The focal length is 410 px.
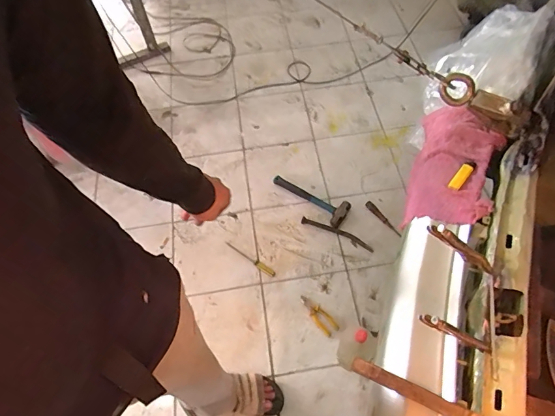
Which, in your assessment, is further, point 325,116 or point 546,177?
point 325,116

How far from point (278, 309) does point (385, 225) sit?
524mm

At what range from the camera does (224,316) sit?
1432mm

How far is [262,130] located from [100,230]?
1419 millimetres

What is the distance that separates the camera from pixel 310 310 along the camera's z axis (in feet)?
4.57

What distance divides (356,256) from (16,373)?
1268mm

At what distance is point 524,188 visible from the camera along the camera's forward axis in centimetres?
79.3

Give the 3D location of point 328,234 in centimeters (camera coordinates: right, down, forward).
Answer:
(19.5, 10.1, 154.8)

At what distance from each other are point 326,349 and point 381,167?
805mm

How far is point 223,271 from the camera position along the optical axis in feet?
4.95

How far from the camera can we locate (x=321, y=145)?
1.90 meters

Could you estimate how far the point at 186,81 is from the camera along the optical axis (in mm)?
1972

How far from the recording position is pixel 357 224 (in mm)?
1562

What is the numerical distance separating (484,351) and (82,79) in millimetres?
663

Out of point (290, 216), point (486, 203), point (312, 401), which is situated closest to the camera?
point (486, 203)

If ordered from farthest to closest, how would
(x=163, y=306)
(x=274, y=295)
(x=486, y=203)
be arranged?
1. (x=274, y=295)
2. (x=486, y=203)
3. (x=163, y=306)

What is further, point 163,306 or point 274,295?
point 274,295

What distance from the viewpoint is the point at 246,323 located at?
4.599 feet

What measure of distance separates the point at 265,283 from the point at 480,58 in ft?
3.12

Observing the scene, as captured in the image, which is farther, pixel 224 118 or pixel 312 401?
pixel 224 118

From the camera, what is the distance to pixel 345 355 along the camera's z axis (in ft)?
4.25

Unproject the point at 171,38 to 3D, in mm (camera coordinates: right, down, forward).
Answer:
(-592, -946, 2305)

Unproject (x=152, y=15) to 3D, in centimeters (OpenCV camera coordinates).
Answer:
(-70.2, -108.4, 232.2)
